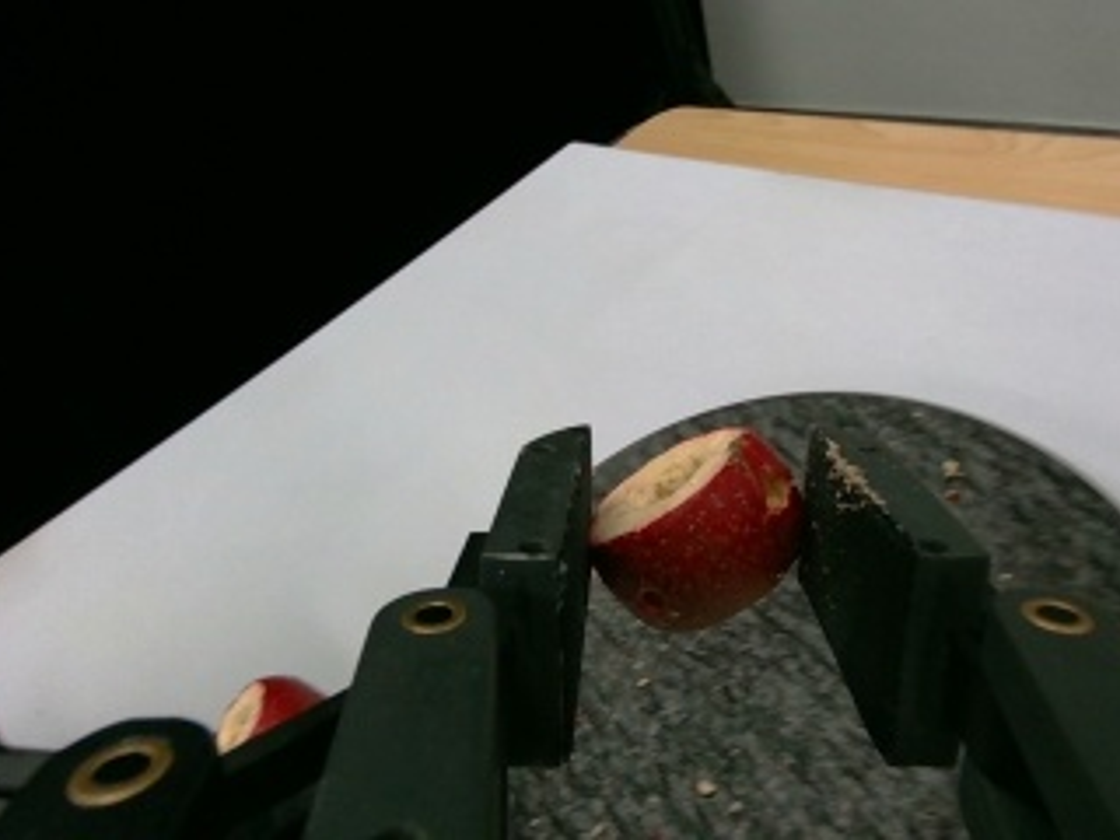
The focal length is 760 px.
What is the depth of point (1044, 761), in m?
0.054
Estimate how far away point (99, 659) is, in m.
0.350
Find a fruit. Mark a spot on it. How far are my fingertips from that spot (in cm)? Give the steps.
Where the fingertips would meet: pixel (695, 478), depth ≈ 11.2 cm
Fruit: pixel (694, 526), depth ≈ 9.1 cm
Forward = object depth - fingertip depth = 9.1 - 11.2 = -2.1 cm
Right of the fingertips ≈ -0.2 cm
Down from the fingertips ≈ 0.4 cm
Distance = √(forward² + right² + down²) = √((-2.1)² + (-0.2)² + 0.4²) = 2.1 cm
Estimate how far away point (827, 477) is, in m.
0.093
